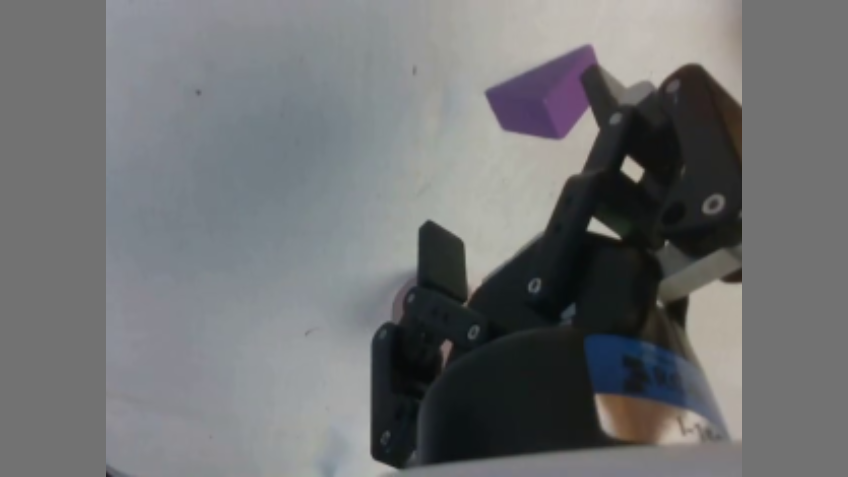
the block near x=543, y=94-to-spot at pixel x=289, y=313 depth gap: 16.6 cm
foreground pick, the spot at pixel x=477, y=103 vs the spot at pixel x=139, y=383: the spot at pixel x=477, y=103
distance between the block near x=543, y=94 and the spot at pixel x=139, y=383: 43.0 cm
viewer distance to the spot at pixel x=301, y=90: 32.2 cm
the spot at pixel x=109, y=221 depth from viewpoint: 38.7 cm
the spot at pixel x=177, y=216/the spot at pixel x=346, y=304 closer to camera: the spot at pixel x=177, y=216
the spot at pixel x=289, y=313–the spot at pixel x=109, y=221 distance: 14.1 cm
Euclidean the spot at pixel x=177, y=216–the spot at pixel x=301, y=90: 12.8 cm
